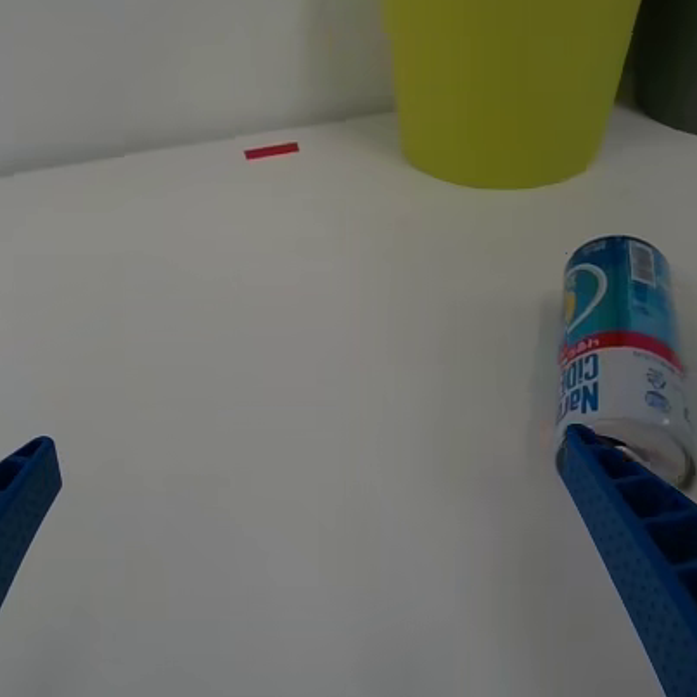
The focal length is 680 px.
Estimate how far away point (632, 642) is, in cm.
23.3
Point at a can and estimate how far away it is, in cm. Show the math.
Location: (623, 351)
Opposite edges: (560, 373), (680, 358)
Span in the image = √((680 - 560)² + (373 - 358)²) = 121 px
True span ≈ 5.0 cm
Depth = focal length × true span / span in the image = 680 × 5.0 / 121 = 28.1 cm
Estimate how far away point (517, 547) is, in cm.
26.7
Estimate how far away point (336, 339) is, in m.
0.381
